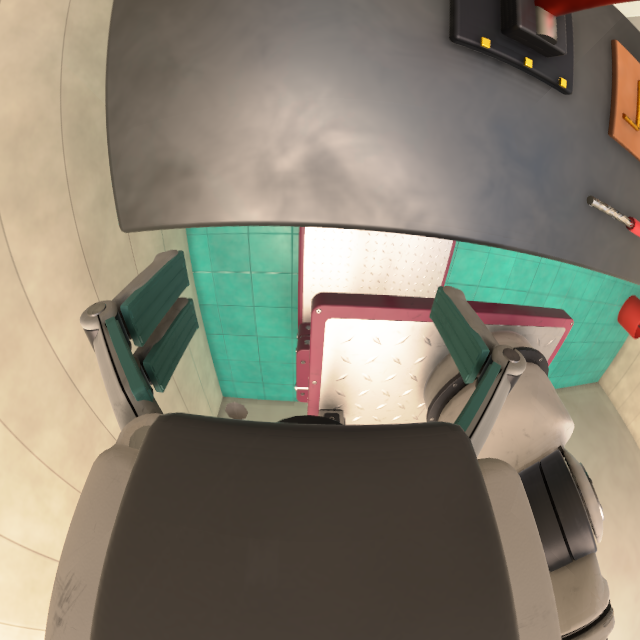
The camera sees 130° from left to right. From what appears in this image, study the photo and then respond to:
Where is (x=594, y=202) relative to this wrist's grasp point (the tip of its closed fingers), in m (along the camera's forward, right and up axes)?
(0.060, 0.315, 0.121)

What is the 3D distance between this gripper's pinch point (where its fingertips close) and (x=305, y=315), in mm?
912

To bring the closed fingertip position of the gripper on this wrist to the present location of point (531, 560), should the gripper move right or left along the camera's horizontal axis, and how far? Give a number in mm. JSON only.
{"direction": "right", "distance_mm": 36}

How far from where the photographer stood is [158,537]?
0.013 metres

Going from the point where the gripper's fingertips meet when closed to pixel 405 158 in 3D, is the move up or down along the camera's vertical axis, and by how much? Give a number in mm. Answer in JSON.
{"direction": "up", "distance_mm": 124}

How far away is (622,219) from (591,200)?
0.077m

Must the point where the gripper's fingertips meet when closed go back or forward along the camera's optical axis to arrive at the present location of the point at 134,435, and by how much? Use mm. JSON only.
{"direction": "back", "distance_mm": 90}

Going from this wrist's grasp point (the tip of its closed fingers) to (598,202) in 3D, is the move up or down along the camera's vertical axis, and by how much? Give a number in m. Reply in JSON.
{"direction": "up", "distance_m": 0.123}

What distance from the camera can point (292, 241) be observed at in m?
1.118

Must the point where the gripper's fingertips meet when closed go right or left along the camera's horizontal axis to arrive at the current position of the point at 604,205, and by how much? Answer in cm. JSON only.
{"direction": "right", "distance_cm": 33.8}

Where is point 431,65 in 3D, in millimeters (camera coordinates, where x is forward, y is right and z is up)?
(151, 91, 208)

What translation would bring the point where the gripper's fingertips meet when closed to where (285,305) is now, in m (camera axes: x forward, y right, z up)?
(1.169, -0.156, 0.055)

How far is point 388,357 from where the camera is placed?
0.294 meters

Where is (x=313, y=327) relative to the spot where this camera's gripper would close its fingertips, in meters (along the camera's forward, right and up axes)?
(0.138, -0.003, -0.019)

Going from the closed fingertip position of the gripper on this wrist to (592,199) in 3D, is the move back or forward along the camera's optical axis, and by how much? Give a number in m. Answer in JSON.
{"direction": "forward", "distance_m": 0.060}

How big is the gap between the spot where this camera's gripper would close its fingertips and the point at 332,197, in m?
0.132

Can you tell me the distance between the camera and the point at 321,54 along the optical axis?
151mm

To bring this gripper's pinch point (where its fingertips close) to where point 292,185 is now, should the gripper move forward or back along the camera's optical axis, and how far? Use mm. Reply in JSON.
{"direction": "forward", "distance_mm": 87}
